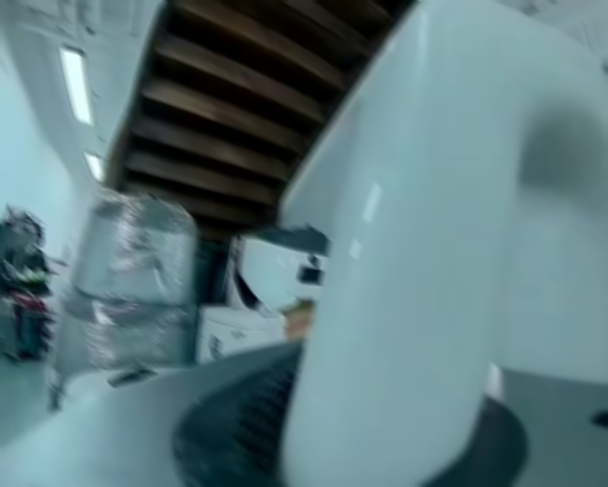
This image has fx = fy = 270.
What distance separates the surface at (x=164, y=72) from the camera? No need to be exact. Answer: 1.4 m
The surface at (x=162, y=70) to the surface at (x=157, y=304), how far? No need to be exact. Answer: 1.3 m
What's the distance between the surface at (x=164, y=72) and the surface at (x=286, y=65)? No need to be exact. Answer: 0.8 m
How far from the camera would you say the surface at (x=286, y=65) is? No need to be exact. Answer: 1.5 m
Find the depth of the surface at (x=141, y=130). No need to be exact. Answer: 1.6 m
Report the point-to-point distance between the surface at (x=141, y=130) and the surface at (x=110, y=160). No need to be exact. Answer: 0.5 m
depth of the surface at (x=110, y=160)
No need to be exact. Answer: 1.8 m
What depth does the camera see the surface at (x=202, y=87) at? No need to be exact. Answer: 1.5 m
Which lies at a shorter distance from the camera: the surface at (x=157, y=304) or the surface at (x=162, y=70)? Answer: the surface at (x=157, y=304)
